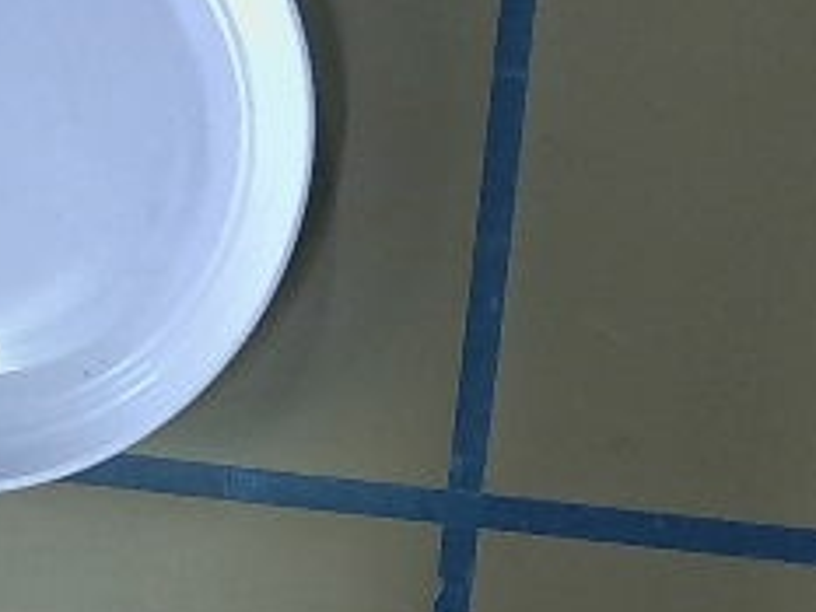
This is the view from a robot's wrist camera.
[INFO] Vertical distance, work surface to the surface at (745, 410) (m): 0.00
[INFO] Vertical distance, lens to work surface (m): 0.45
